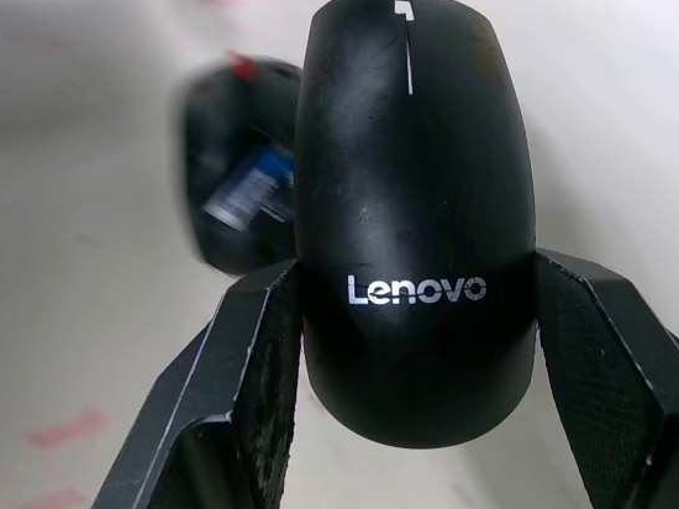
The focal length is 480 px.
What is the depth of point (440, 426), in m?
0.09
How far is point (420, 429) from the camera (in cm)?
8.8
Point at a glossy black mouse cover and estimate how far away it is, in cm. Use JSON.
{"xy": [412, 178], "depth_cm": 8.9}
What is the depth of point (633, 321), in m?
0.07
